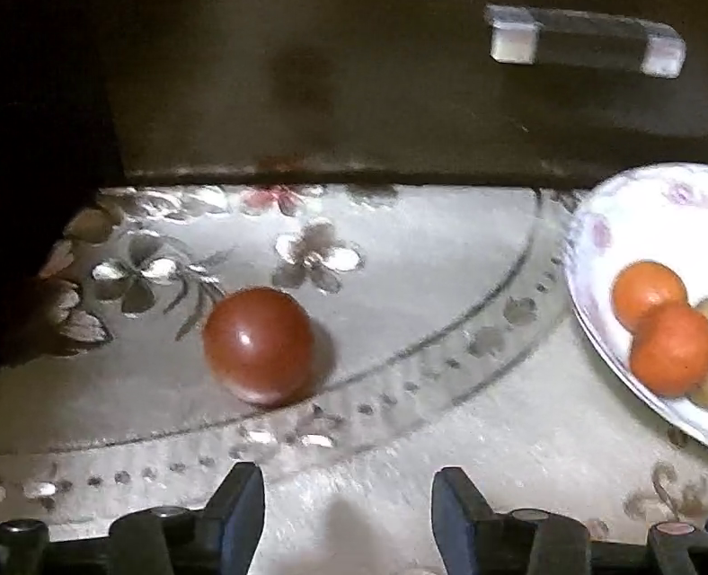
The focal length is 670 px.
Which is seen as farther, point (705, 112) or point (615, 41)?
point (705, 112)

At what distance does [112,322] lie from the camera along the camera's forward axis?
27.4cm

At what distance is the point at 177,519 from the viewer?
9.9cm

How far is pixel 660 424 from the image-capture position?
0.239 m

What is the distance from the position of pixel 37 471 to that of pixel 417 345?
156 mm

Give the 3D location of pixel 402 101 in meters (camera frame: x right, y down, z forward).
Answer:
(0.023, -0.087, 0.305)

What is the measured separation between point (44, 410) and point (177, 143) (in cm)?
14.8

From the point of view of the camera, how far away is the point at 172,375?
0.254 metres

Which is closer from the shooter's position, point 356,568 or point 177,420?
point 356,568

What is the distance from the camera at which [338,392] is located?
25.1cm

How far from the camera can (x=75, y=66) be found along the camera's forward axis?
287 millimetres

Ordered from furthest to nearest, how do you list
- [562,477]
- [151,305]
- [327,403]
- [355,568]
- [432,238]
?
1. [432,238]
2. [151,305]
3. [327,403]
4. [562,477]
5. [355,568]

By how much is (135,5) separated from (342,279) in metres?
0.156

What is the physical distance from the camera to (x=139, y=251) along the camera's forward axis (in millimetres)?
303

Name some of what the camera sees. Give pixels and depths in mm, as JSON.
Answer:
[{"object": "dark red tomato", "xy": [260, 345], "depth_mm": 226}]

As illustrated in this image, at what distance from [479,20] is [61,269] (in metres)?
0.222

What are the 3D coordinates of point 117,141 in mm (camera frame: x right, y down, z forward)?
(-118, -74, 315)

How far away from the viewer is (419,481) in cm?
22.2
